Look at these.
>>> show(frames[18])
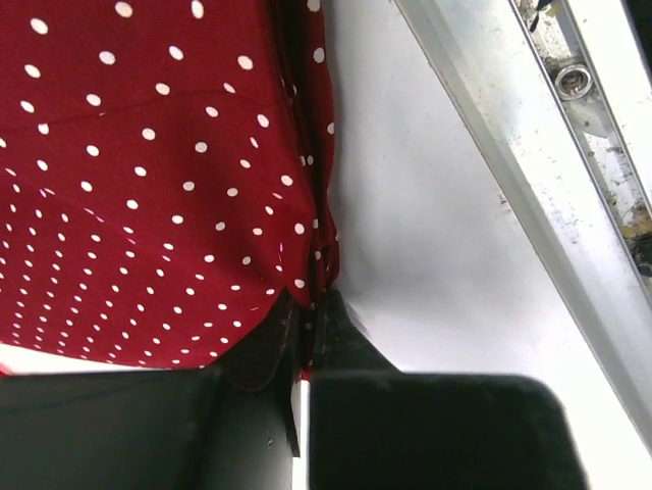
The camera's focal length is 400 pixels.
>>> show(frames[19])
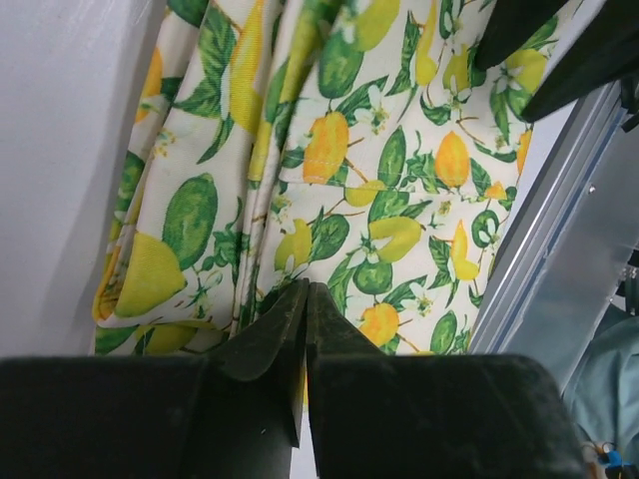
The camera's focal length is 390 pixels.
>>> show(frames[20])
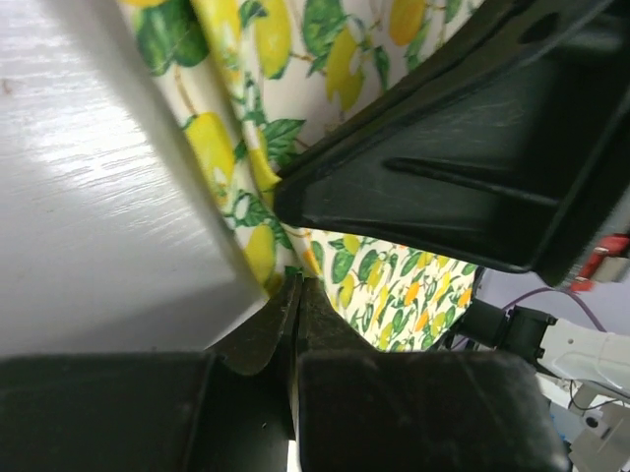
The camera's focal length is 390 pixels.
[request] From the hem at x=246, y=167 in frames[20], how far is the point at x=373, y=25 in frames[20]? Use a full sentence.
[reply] From the hem at x=246, y=167 in frames[20] to the point at x=373, y=25 in frames[20] it is 0.068 meters.
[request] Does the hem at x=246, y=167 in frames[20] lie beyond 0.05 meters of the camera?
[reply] Yes.
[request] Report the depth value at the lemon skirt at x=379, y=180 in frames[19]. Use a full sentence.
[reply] The picture puts the lemon skirt at x=379, y=180 in frames[19] at a depth of 0.151 meters.
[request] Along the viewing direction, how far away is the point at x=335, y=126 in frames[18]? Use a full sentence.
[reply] The point at x=335, y=126 in frames[18] sits 0.110 meters from the camera.
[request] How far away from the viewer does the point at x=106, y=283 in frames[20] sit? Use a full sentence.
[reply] By my estimate, the point at x=106, y=283 in frames[20] is 0.091 meters from the camera.
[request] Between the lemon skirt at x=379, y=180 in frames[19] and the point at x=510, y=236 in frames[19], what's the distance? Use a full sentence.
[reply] The distance of the lemon skirt at x=379, y=180 in frames[19] from the point at x=510, y=236 in frames[19] is about 0.203 meters.
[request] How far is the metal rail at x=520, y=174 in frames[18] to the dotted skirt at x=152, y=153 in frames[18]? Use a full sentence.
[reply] In the real scene, the metal rail at x=520, y=174 in frames[18] and the dotted skirt at x=152, y=153 in frames[18] are separated by 0.107 meters, point to point.
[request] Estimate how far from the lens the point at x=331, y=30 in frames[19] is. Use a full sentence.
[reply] The point at x=331, y=30 in frames[19] lies at roughly 0.115 meters from the camera.
